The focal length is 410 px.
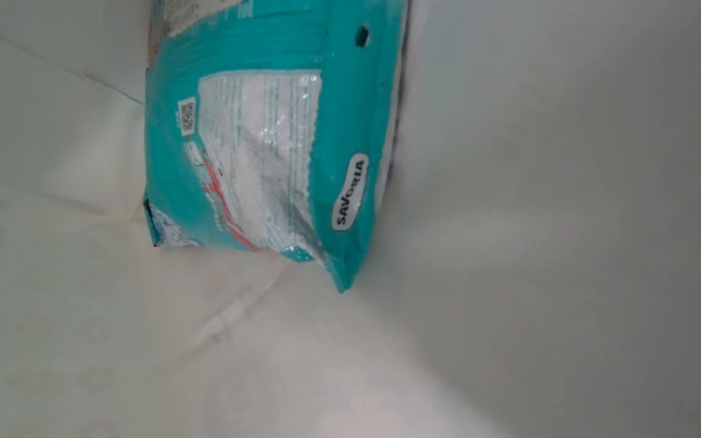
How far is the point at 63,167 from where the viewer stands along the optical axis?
0.262 meters

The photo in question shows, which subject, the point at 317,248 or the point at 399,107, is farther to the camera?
the point at 399,107

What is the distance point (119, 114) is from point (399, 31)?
185mm

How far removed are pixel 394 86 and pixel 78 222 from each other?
0.232m

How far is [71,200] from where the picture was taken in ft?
0.871

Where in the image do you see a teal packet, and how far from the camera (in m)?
(268,97), 0.143 m

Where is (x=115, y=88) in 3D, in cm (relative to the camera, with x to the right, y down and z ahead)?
(-14.5, -7.5, 24.5)

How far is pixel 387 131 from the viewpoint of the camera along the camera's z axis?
0.496 feet

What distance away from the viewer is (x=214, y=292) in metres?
0.212

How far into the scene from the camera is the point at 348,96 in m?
0.137

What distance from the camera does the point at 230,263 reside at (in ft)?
0.681

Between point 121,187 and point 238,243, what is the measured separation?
0.125m

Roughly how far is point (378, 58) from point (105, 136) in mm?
199

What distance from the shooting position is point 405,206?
16.5cm

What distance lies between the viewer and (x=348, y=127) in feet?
0.453

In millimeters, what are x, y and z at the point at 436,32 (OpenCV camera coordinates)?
(28, -59, 157)
